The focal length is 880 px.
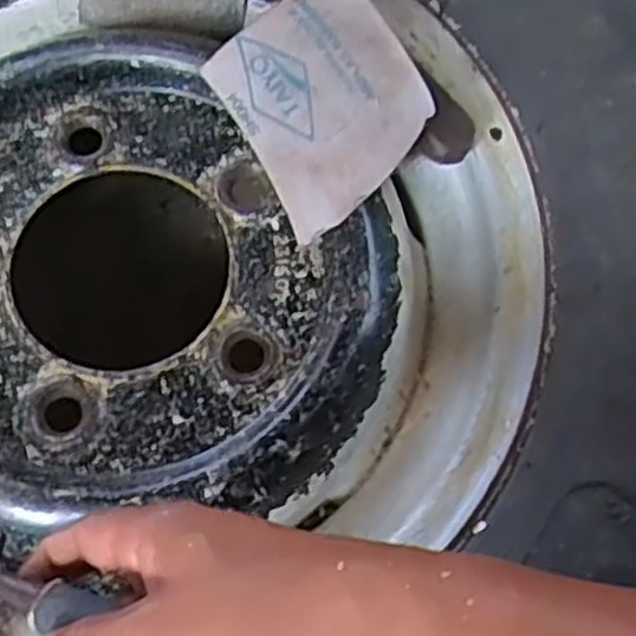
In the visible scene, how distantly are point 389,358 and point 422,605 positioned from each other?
21.7 cm

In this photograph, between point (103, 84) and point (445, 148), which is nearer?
point (445, 148)

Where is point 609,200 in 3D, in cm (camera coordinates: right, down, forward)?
(14.8, -6.0, 44.0)

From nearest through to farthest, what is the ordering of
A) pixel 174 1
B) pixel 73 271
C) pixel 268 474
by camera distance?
pixel 268 474 < pixel 174 1 < pixel 73 271

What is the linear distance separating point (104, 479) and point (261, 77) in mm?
229

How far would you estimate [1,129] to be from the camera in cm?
50.4

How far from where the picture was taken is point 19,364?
0.460 metres

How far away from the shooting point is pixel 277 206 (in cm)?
48.8

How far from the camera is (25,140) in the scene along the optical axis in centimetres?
50.1

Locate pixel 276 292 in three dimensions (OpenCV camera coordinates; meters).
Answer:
(-0.022, -0.014, 0.474)

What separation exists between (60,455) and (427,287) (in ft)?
0.717

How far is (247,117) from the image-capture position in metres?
0.496

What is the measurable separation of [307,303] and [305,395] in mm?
59

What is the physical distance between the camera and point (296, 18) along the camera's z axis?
46.7 centimetres

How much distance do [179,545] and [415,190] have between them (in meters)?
0.291

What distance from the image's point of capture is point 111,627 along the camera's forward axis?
282 mm

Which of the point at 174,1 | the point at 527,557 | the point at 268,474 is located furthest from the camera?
the point at 174,1

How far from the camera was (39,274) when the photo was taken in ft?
2.023

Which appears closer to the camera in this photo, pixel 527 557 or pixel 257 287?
pixel 527 557

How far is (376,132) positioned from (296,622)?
0.902 feet

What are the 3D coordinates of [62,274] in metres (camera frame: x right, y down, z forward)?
(-0.179, -0.030, 0.625)

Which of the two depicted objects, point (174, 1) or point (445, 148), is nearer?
point (445, 148)

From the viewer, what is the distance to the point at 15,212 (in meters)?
0.489
